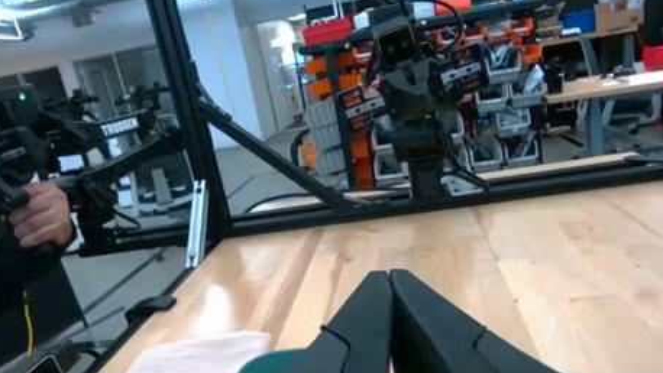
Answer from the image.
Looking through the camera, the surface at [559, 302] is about 0.435 m away.
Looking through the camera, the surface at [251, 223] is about 0.817 m away.
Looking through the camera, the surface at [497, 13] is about 2.138 m away.
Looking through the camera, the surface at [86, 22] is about 4.764 m away.
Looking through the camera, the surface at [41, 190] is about 0.591 m away.
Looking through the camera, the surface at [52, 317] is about 2.448 m away.
